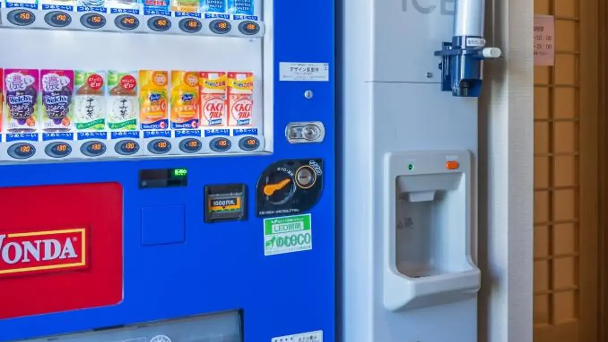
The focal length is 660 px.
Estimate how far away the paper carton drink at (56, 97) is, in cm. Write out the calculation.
Edge pixels: (56, 69), (56, 132)
True size ≈ 16.1 cm
Size in pixels = 132 − 69 = 63 px
Depth = focal length × true size ÷ size in pixels = 660 × 16.1 ÷ 63 = 168.7 cm
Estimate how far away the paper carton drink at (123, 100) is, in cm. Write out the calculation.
Edge pixels: (122, 71), (122, 130)
True size ≈ 16.0 cm
Size in pixels = 130 − 71 = 59 px
Depth = focal length × true size ÷ size in pixels = 660 × 16.0 ÷ 59 = 179.0 cm
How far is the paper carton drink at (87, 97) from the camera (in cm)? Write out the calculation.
Edge pixels: (89, 70), (89, 131)
True size ≈ 15.9 cm
Size in pixels = 131 − 70 = 61 px
Depth = focal length × true size ÷ size in pixels = 660 × 15.9 ÷ 61 = 172.0 cm
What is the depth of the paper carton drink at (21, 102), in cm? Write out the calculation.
Edge pixels: (21, 68), (21, 133)
True size ≈ 16.3 cm
Size in pixels = 133 − 68 = 65 px
Depth = focal length × true size ÷ size in pixels = 660 × 16.3 ÷ 65 = 165.5 cm
